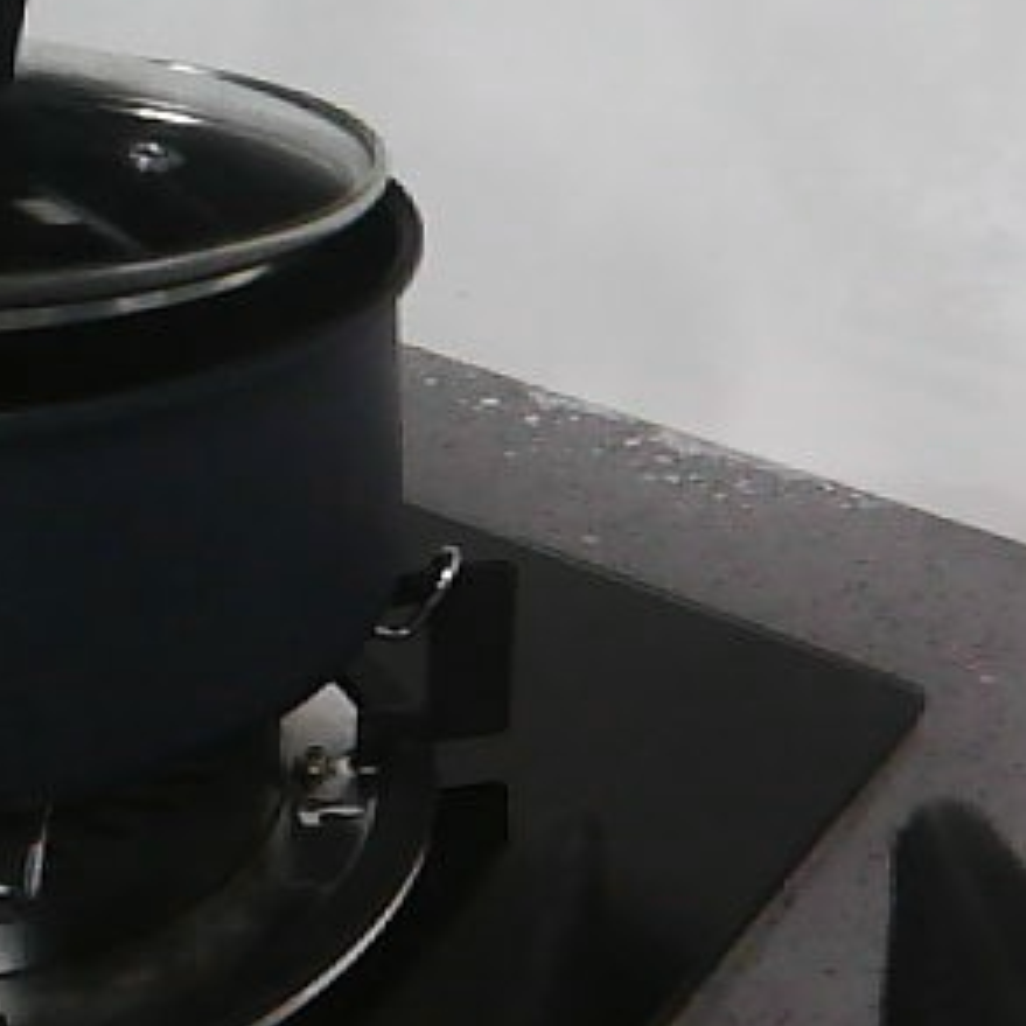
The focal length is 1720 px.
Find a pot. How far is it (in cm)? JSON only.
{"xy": [22, 505], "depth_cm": 27.3}
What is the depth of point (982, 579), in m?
0.53
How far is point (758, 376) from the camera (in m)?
0.58
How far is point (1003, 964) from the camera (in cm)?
8.9
